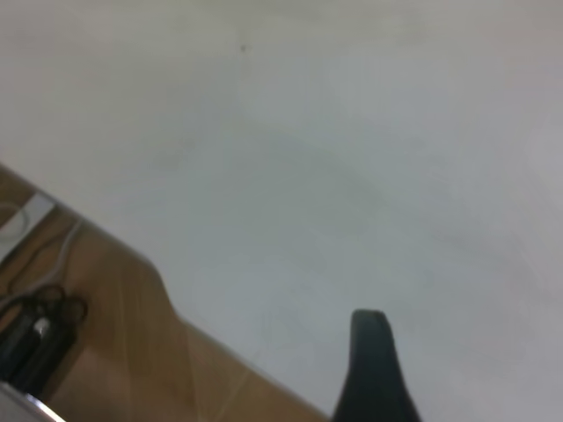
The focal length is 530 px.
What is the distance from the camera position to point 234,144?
1.704ft

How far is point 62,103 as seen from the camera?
1.747 feet

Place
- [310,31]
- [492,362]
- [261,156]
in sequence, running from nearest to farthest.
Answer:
[492,362]
[261,156]
[310,31]

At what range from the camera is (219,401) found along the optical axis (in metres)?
1.307

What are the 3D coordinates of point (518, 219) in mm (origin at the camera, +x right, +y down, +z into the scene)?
(222, 3, 495)

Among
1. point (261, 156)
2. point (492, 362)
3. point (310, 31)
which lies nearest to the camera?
point (492, 362)

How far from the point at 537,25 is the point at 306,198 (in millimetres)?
354

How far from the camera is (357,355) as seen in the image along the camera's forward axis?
0.102m

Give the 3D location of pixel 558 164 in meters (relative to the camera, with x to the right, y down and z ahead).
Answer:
(0.273, -0.049, 0.524)

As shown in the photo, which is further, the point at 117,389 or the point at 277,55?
the point at 117,389

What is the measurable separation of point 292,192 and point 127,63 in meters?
0.226

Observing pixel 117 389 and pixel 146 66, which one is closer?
pixel 146 66

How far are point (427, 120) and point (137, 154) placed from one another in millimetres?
288

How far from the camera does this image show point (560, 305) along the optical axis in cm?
45.7

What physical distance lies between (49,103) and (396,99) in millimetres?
348

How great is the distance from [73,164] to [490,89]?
426 millimetres

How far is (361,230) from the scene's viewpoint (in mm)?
482

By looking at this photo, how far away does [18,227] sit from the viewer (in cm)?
151.2

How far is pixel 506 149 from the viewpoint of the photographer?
0.531 meters

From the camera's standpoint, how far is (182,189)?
19.42 inches

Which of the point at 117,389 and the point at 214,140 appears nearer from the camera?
the point at 214,140

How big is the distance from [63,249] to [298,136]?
45.49 inches

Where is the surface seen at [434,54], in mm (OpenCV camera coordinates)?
(171, -176, 585)
